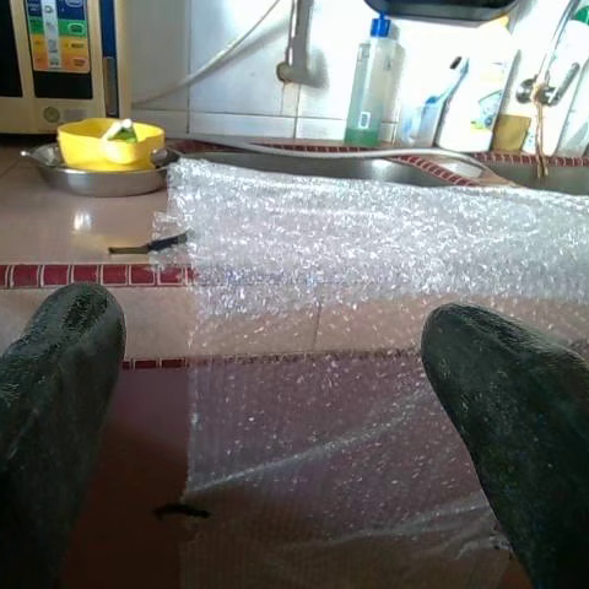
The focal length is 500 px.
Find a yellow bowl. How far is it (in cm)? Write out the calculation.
Location: (85, 147)
Edges: (59, 144), (163, 144)
Apparent size = 163 - 59 = 104 px
Actual size ≈ 10.4 cm
Depth = focal length * actual size / apparent size = 500 * 10.4 / 104 = 50.0 cm
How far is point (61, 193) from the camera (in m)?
0.501
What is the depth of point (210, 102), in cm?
84.1
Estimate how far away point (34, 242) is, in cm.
38.5
